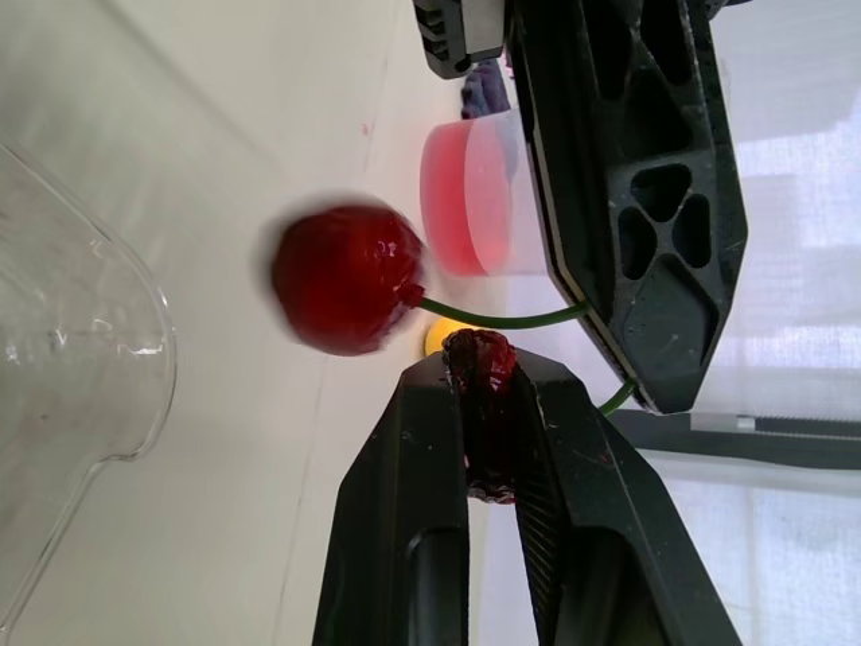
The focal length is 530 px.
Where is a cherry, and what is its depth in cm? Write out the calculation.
Location: (345, 269)
Edge pixels: (347, 205), (347, 354)
Apparent span = 354 - 205 = 149 px
Physical span ~ 2.9 cm
Depth = focal length * physical span / apparent span = 530 * 2.9 / 149 = 10.3 cm
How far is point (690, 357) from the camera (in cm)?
8.3
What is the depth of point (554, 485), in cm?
6.1
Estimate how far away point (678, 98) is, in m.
0.076
